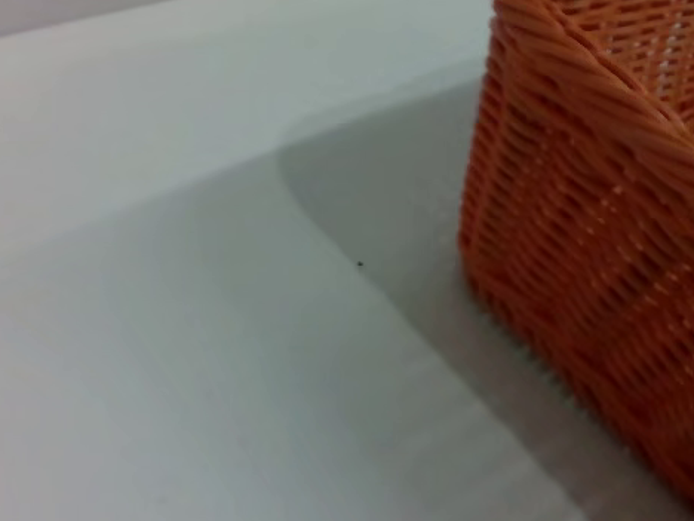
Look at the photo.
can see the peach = no
the basket near (653, 305) z-depth (cm) = 23
